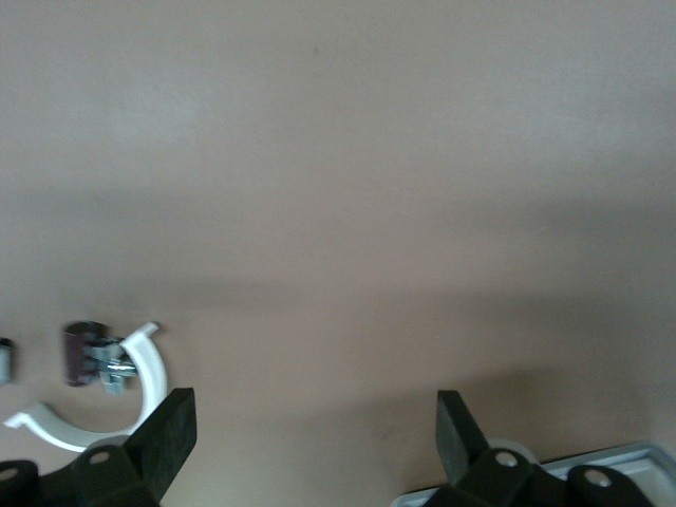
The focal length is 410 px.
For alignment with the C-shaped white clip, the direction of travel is left.
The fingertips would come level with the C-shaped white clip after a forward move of 26.1 cm.
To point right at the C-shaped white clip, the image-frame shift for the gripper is down.
